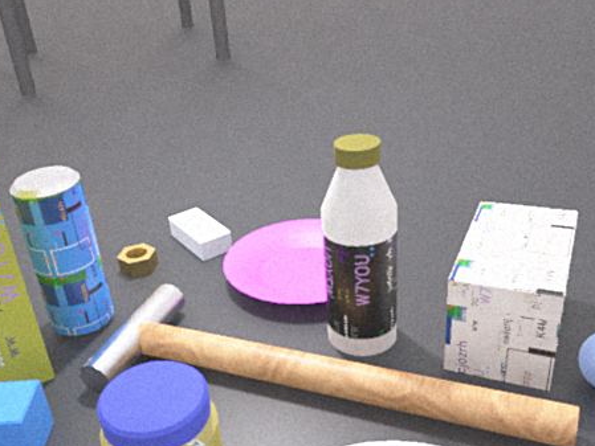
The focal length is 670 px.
What's the z-distance of the hammer at (x=325, y=376) from the camera? (in millimeters) 445
What's the depth of the point at (x=188, y=418) in this frame? (in millimeters) 305
Pick the nearer of the bottle at (x=359, y=250) and the point at (x=31, y=285). bottle at (x=359, y=250)
Given the point at (x=512, y=66) and the nut at (x=138, y=261), return the one closer to the camera. nut at (x=138, y=261)
